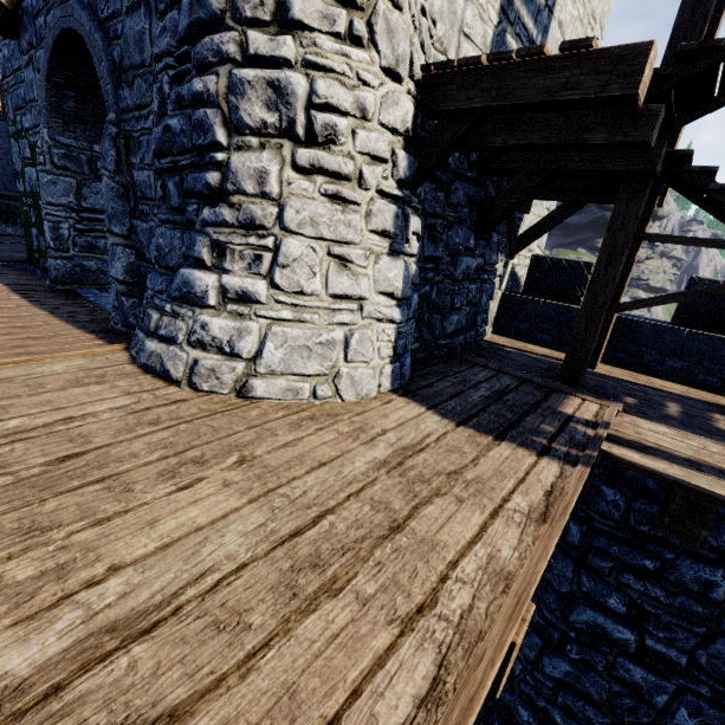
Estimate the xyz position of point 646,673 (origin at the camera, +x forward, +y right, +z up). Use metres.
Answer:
(4.18, 3.17, -3.47)

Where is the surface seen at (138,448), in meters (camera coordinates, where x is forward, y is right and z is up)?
(2.91, -1.72, -0.67)

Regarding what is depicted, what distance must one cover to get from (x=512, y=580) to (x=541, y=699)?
410cm

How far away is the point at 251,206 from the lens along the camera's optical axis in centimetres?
360

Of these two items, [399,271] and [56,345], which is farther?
[56,345]

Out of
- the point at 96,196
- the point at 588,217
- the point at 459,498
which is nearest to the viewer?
the point at 459,498

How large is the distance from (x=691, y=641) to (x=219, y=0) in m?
7.69

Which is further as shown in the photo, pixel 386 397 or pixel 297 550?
pixel 386 397

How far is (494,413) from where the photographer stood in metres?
4.51

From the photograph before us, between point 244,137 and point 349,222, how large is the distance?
1.20 metres

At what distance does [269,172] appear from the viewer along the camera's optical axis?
351 cm

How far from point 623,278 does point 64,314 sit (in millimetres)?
9804

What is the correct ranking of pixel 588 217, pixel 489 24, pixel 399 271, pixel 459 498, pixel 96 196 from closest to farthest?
pixel 459 498, pixel 399 271, pixel 489 24, pixel 96 196, pixel 588 217

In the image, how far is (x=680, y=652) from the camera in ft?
13.2

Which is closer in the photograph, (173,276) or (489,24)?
(173,276)

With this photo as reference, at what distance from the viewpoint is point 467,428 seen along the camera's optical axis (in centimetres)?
402

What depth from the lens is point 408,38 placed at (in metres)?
3.62

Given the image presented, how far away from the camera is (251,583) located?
6.43ft

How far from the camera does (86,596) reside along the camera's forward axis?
178 centimetres

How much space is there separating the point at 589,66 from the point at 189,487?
4.42 m

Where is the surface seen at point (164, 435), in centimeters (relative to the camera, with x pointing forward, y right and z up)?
(313, -163, -61)

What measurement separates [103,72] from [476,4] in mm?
5065

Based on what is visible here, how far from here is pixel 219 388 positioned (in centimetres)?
390
